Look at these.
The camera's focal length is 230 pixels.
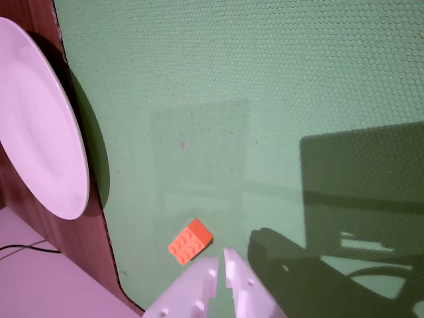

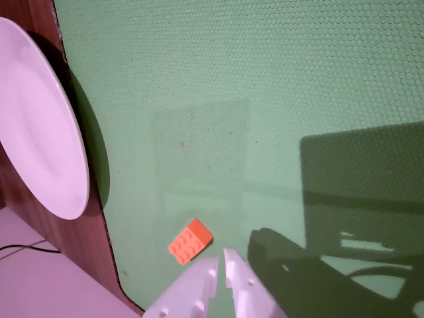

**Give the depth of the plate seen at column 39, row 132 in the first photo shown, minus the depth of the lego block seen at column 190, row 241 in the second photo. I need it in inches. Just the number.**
3.9

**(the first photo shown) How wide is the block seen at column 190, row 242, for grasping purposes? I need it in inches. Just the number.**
0.7

